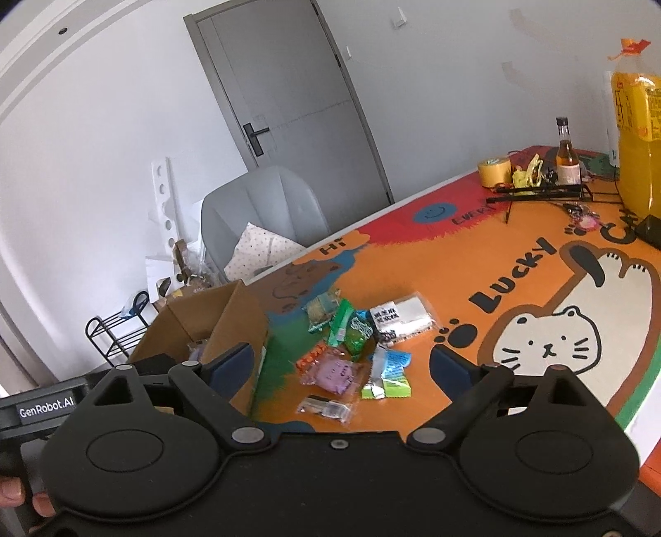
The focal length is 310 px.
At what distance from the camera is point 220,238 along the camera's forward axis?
1.121 m

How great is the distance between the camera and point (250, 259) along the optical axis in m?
1.121

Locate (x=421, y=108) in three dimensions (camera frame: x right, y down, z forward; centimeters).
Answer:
(40.6, -81.7, 134.4)

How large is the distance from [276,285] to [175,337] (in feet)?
0.726

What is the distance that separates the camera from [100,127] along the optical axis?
1.406 m

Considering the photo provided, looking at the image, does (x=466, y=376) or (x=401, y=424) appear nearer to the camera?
(x=466, y=376)

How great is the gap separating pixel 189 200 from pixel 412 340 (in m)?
1.894

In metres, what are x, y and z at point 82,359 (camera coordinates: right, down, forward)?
(-2.219, 0.743, 1.898)

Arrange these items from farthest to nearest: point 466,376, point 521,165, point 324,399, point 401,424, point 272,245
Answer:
point 272,245, point 521,165, point 324,399, point 401,424, point 466,376

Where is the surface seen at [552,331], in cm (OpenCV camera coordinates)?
(22.4, 6.1, 26.5)

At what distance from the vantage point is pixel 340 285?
50.1 cm

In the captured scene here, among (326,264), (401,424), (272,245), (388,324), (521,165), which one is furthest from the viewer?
(272,245)

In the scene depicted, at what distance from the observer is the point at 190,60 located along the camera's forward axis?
4.800ft

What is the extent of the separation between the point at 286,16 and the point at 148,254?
6.206 ft

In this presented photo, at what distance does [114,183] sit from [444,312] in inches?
83.59

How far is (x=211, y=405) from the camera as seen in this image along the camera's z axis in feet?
0.218

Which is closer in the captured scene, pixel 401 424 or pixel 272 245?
pixel 401 424

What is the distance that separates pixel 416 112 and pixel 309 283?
1.275m

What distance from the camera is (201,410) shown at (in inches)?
2.49

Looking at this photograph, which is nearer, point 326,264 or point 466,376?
point 466,376

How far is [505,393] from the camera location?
7.5cm

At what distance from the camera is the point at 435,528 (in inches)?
1.30

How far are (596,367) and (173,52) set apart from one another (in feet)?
7.634
